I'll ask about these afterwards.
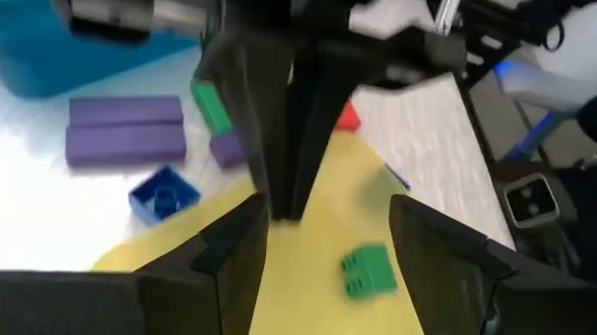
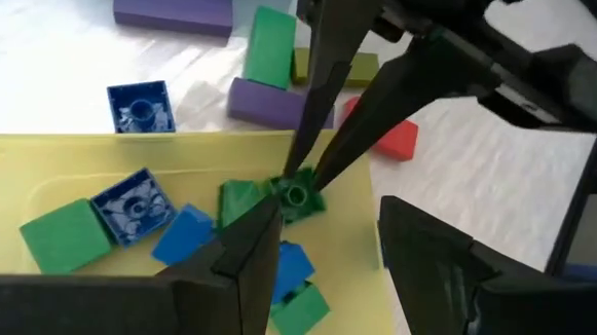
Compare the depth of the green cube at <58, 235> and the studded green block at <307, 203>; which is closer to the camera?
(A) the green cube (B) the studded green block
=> A
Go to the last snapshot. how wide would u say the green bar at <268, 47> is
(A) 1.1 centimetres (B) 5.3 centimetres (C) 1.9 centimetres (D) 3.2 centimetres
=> D
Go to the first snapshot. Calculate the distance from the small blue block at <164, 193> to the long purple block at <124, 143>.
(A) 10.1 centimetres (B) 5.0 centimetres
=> B
